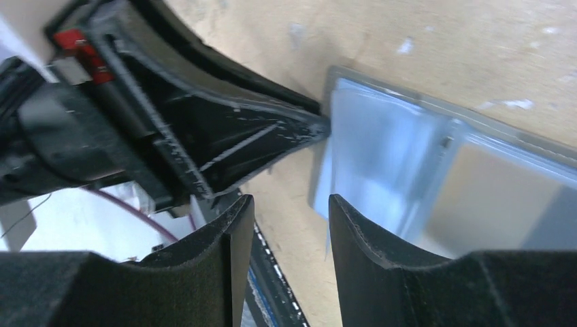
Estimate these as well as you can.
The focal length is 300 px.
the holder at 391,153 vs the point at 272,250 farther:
The point at 272,250.
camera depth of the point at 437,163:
13 cm.
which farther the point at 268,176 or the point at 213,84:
The point at 268,176.
